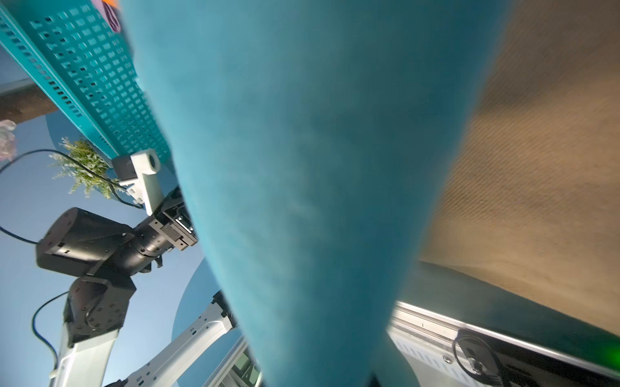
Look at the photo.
point (x=432, y=336)-point (x=563, y=299) closer to camera = point (x=563, y=299)
point (x=69, y=307) distance to camera (centimeters) = 31.0
additional distance point (x=208, y=289) beyond point (x=508, y=352) (centimeters) = 66.2
